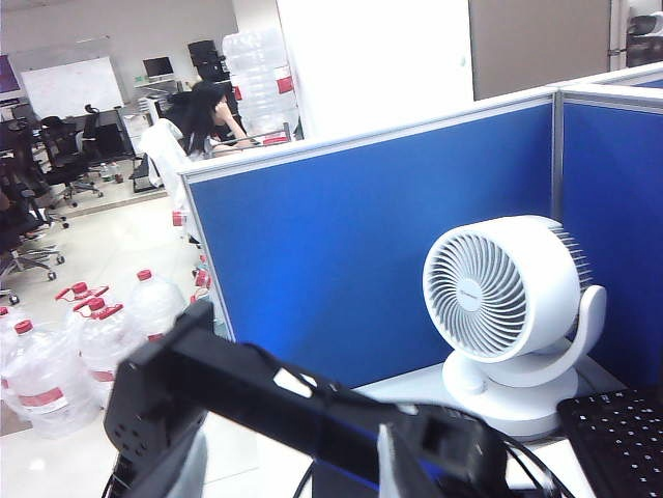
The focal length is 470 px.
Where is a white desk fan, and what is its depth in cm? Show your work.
Position in the image: (508, 289)
Endpoints: (497, 219), (546, 432)
Span in pixels = √((546 − 497)² + (432 − 219)²) = 219 px
Actual span ≈ 30.7 cm
Depth = focal length × actual span ÷ span in pixels = 470 × 30.7 ÷ 219 = 65.9 cm
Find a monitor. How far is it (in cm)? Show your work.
Position in the image: (160, 66)
Endpoints: (145, 68), (170, 65)
Span in pixels = √((170 − 145)² + (68 − 65)²) = 25 px
Actual span ≈ 27.0 cm
Depth = focal length × actual span ÷ span in pixels = 470 × 27.0 ÷ 25 = 507.6 cm
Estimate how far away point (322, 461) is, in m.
0.310
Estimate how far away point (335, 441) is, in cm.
30.2
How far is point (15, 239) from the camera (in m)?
3.473
